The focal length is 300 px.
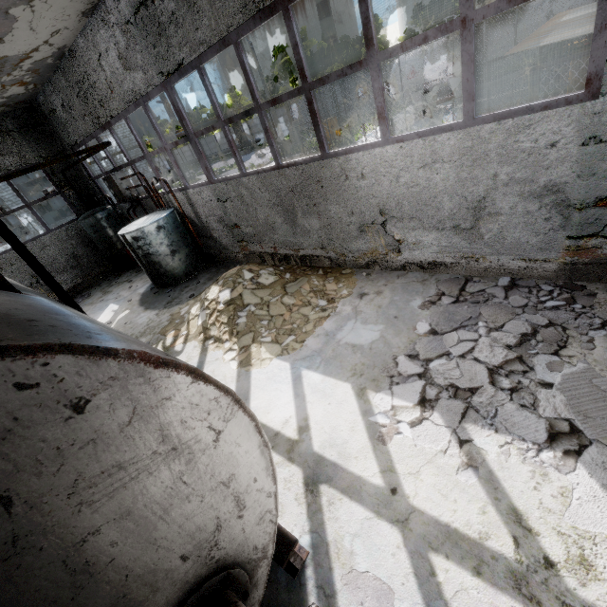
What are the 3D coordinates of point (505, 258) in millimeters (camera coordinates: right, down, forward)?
(3525, -788, 5309)

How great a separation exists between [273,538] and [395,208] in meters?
5.47

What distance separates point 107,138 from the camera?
33938mm

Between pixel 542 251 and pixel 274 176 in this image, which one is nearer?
pixel 542 251

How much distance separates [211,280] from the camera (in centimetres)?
988

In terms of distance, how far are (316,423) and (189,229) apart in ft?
29.6

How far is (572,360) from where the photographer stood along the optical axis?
12.7ft

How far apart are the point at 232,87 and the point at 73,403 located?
58.7 meters

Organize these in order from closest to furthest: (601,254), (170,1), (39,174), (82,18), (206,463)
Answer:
(206,463)
(601,254)
(170,1)
(82,18)
(39,174)

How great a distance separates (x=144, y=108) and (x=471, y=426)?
10484 mm

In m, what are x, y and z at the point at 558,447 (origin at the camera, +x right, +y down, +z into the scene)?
(2.66, 1.50, 3.17)

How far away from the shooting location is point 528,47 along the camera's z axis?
213 inches

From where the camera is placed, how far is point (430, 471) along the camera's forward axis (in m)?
3.38

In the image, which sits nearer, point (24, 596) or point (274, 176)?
point (24, 596)

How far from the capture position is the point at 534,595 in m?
2.44

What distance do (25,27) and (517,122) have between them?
10.2 m

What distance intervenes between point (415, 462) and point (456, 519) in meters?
0.64

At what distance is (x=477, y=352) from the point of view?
14.1 feet

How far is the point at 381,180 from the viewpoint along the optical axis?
572 centimetres

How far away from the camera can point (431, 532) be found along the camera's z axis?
2.96 meters

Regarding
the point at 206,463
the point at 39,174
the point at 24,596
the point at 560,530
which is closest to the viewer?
the point at 24,596

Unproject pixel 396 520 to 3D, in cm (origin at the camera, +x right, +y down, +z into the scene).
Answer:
(96, 223, 313)

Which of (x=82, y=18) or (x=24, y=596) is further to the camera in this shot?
(x=82, y=18)
